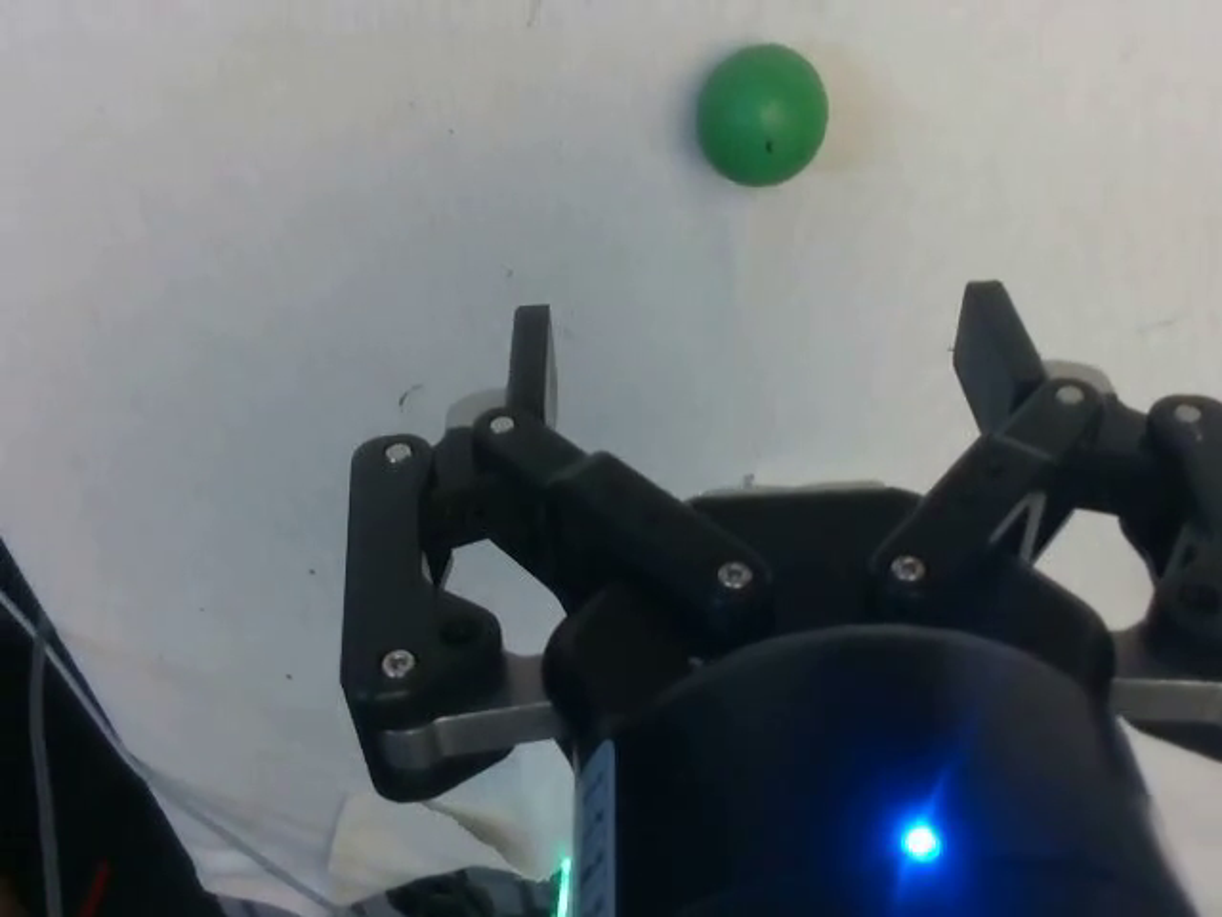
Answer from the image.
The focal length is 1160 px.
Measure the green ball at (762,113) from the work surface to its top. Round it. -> 0.04 meters
